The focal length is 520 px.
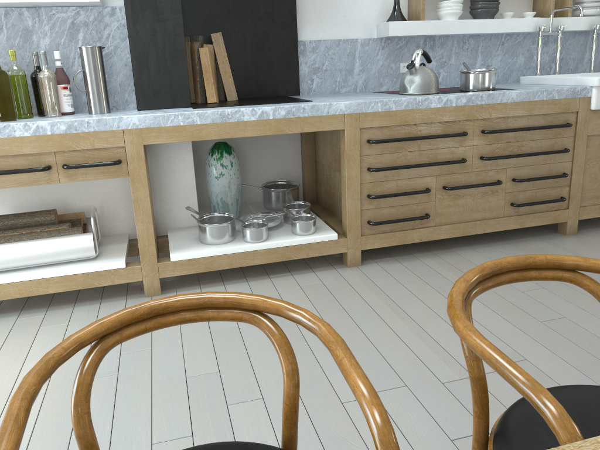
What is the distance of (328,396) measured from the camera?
1.88 metres

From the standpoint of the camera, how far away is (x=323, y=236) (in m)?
2.98

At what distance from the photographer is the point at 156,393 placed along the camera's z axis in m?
1.95

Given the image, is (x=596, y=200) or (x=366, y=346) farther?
(x=596, y=200)

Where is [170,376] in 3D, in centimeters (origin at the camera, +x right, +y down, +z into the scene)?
(-51, 66, 205)

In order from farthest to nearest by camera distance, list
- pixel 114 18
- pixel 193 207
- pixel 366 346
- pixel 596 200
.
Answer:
1. pixel 596 200
2. pixel 193 207
3. pixel 114 18
4. pixel 366 346

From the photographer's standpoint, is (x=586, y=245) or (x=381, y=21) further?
(x=381, y=21)

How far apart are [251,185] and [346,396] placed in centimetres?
199

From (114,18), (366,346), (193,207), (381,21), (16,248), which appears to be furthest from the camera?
(381,21)

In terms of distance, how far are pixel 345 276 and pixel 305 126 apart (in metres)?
0.87

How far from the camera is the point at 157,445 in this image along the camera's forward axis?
1.68 meters

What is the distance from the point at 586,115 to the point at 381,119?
4.56 ft

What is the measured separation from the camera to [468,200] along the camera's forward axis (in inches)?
126

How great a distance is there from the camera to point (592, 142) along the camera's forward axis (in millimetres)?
3331

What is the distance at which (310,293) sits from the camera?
275 cm

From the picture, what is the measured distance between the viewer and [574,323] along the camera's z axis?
2319 millimetres

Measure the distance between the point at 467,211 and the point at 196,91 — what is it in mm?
1824

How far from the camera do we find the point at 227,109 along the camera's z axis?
105 inches

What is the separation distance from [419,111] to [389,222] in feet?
2.14

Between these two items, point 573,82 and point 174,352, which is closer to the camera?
point 174,352

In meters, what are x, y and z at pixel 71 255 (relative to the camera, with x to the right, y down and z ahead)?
(-1.17, 0.23, 2.66)

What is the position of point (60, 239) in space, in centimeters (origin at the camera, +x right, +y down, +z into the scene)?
(-122, 16, 264)

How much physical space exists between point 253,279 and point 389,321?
34.8 inches
